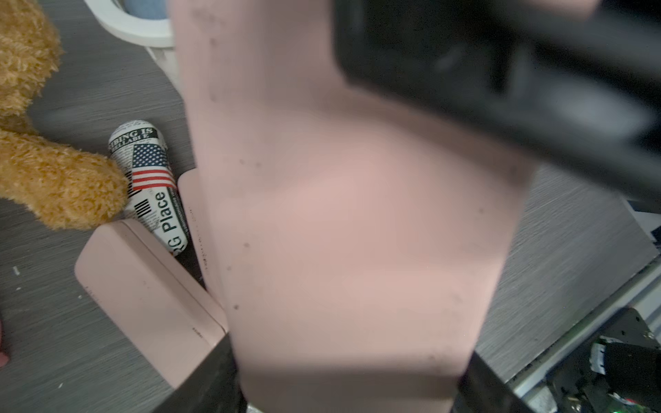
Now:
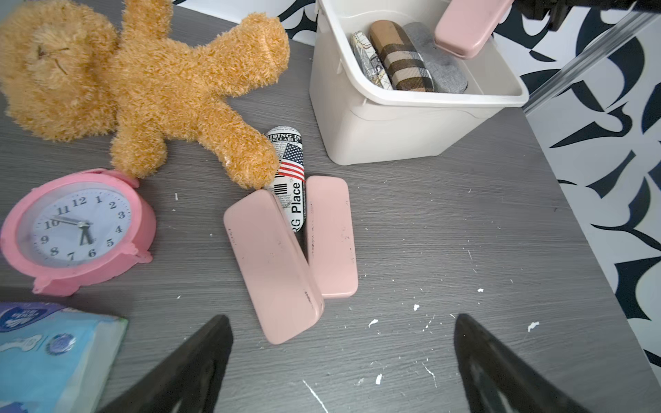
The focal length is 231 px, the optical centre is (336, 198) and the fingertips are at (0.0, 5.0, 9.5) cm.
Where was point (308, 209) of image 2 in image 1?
[188, 217]
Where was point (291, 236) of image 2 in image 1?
[159, 267]
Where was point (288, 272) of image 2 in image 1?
[167, 311]
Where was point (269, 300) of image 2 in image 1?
[159, 350]
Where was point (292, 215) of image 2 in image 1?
[167, 235]
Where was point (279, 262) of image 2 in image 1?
[153, 303]
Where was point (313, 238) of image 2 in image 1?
[203, 251]
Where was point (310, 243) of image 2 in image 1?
[201, 259]
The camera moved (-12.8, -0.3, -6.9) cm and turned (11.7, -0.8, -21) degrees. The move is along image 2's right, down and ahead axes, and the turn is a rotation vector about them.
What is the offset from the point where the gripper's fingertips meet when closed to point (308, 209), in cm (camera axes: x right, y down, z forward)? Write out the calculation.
In image 1: (188, 217)
Lens distortion: small
Without the rotation = (188, 217) rotated by (-11.7, 0.8, 21) degrees = (185, 209)
Parallax in x = 185 - 308 = -123 px
Pixels from centre = 185 - 336 = -151 px
Depth = (focal length * move right - pixels from centre * move ahead) / parallax = (231 * (-12.8) - (-151) * (-6.9)) / (-123) = (-2956.8 - 1041.9) / (-123) = -3998.7 / (-123) = 32.5 cm
Right of the camera ≈ -3.9 cm
Down from the camera ≈ 1.3 cm
Offset = (right, down, depth) - fingertips = (-3.9, 1.3, 32.5) - (0.0, 5.0, 9.5) = (-3.9, -3.7, 23.0) cm
Would closing now pinch that exact spot? no
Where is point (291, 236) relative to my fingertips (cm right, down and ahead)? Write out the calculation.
In image 1: (159, 267)
Lens distortion: small
Without the rotation = (159, 267) rotated by (-11.7, 0.8, 21) degrees = (132, 247)
Parallax in x = 132 - 291 = -159 px
Pixels from centre = 132 - 336 = -204 px
Depth = (focal length * move right - pixels from centre * move ahead) / parallax = (231 * (-12.8) - (-204) * (-6.9)) / (-159) = (-2956.8 - 1407.6) / (-159) = -4364.4 / (-159) = 27.4 cm
Right of the camera ≈ -5.4 cm
Down from the camera ≈ 4.2 cm
Offset = (right, down, depth) - fingertips = (-5.4, 4.2, 27.4) - (0.0, 5.0, 9.5) = (-5.4, -0.8, 17.9) cm
Would closing now pinch that exact spot? no
